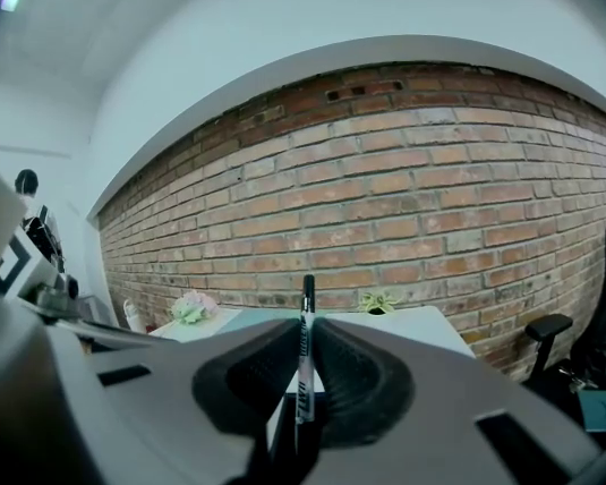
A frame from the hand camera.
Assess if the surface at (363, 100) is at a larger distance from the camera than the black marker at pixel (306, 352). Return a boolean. True
